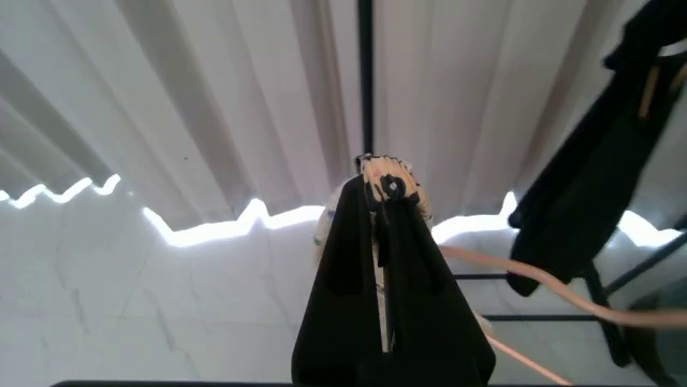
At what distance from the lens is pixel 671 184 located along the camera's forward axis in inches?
43.61

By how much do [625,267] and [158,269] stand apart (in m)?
1.66

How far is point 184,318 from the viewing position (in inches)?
47.46

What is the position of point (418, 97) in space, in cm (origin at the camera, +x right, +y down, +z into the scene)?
(20.9, -25.7, 93.2)

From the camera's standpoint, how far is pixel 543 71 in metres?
0.82

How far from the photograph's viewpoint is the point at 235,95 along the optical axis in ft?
3.18

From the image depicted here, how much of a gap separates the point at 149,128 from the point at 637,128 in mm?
1150

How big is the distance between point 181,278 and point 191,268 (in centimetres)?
5.0

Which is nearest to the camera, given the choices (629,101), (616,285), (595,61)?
(629,101)

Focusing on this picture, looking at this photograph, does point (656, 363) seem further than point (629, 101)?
Yes

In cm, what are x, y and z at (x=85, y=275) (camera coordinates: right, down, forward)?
(-97.4, 31.4, 132.8)

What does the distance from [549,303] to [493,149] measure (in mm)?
551

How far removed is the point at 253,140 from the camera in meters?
1.11

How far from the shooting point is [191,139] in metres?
1.08

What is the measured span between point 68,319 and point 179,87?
94.5 centimetres

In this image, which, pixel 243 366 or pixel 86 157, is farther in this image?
pixel 86 157

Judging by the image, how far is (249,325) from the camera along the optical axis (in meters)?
1.18

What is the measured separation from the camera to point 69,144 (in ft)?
4.38

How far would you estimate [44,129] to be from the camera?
1.25 meters

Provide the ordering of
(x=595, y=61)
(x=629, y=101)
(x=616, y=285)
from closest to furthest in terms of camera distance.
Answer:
(x=629, y=101) → (x=595, y=61) → (x=616, y=285)

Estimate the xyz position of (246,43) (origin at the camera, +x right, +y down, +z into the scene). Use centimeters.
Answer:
(-22.8, -36.6, 85.0)

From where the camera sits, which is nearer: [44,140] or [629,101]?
[629,101]

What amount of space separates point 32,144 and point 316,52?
118.3cm
